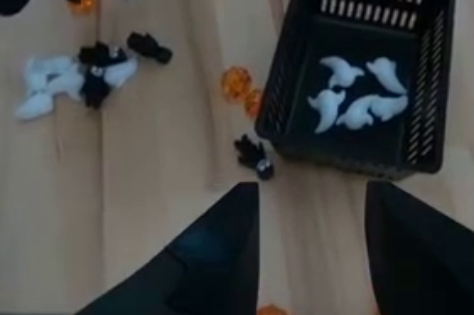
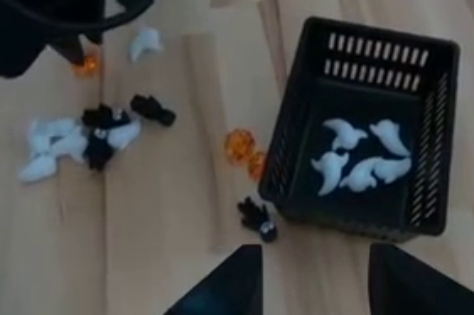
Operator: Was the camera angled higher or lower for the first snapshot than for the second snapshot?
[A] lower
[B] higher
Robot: A
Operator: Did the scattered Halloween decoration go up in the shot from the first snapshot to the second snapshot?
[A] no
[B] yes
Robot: A
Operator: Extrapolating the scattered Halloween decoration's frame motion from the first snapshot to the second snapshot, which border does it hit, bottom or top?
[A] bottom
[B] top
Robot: A
